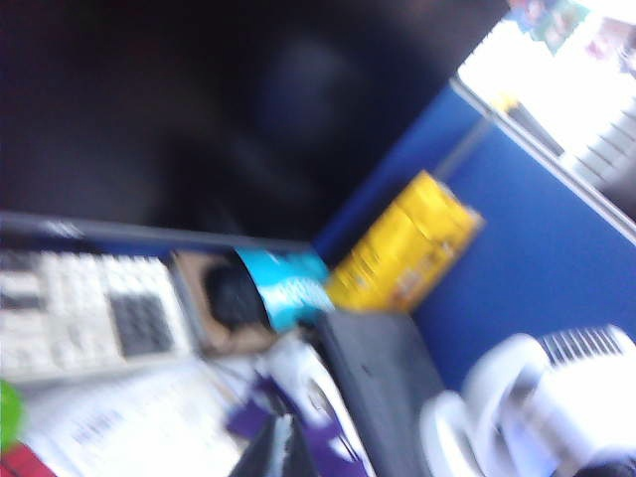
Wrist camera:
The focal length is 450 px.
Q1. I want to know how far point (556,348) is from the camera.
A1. 0.554 m

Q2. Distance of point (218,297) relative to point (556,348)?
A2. 0.439 m

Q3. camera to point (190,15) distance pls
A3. 0.289 m

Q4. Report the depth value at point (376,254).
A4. 0.769 m

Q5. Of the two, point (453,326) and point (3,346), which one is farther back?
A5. Point (453,326)

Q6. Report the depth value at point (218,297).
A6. 0.625 m

